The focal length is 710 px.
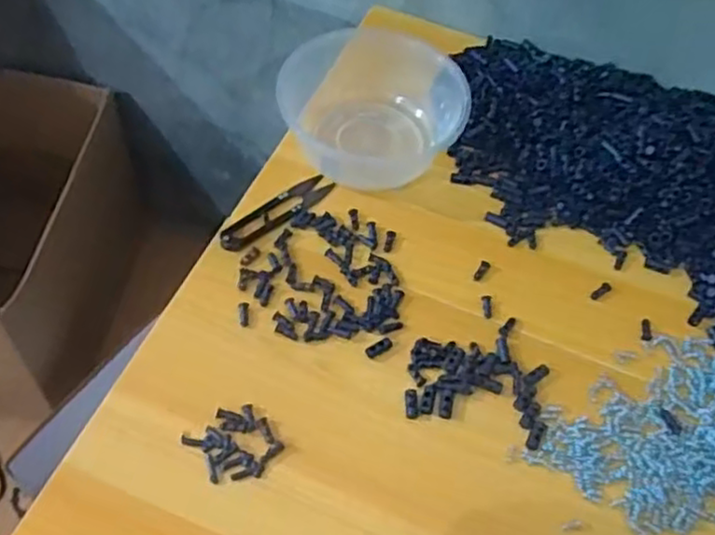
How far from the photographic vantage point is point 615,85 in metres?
0.61

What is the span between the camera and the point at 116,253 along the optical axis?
3.408 feet

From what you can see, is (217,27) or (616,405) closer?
(616,405)

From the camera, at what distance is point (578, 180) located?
21.56 inches

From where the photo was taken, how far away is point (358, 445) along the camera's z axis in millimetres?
441

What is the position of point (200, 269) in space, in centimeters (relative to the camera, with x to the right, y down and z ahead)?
(-11.1, 0.2, 50.3)

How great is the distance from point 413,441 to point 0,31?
0.82 metres

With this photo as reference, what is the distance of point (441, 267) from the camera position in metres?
0.52

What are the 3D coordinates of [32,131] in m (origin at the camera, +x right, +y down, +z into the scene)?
(-0.447, -0.187, 0.979)

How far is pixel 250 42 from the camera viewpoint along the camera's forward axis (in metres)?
0.79

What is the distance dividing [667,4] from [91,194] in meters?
0.74

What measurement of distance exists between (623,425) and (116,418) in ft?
1.05

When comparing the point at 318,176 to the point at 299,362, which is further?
the point at 318,176

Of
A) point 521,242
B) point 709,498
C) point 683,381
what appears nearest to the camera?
point 709,498

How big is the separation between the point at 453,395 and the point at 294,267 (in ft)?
0.47

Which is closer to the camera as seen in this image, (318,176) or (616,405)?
(616,405)

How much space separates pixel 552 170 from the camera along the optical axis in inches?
21.94

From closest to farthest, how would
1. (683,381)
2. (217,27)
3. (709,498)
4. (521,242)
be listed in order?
1. (709,498)
2. (683,381)
3. (521,242)
4. (217,27)

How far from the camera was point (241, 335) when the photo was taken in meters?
0.48

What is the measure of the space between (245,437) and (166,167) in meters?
0.68

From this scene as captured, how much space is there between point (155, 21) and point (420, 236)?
48.4cm

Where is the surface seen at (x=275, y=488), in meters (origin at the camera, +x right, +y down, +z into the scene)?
(-0.049, 0.132, 0.425)

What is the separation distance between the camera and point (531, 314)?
501mm
